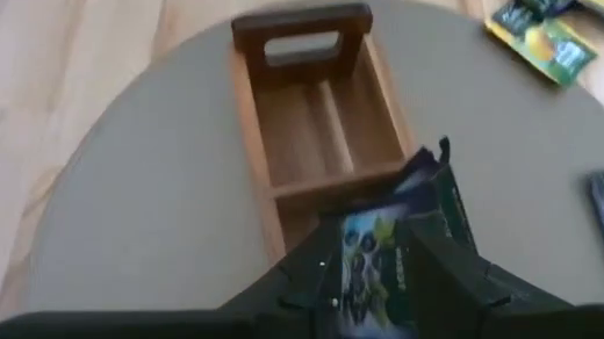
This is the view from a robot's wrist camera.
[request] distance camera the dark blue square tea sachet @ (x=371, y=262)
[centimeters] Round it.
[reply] Roughly 15 cm.
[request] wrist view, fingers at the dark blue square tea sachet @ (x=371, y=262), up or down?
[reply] The answer is down.
